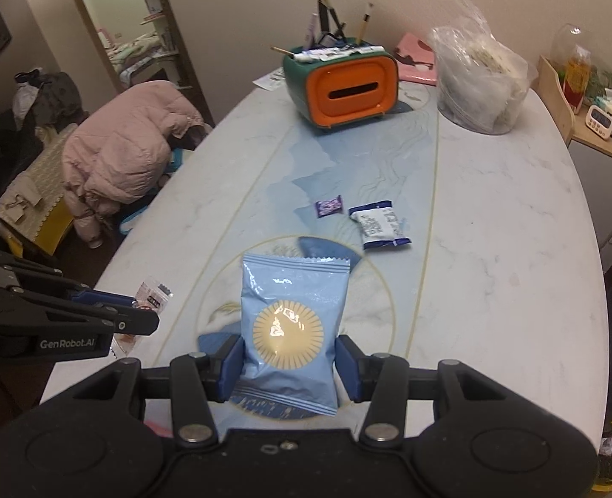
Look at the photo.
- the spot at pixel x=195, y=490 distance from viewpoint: 1.5 in
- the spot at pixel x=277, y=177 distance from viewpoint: 20.9 in
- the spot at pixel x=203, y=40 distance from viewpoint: 38.9 in
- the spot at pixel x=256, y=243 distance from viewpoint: 17.8 in
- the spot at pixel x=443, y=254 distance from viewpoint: 15.7 in
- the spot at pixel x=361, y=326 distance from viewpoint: 14.1 in
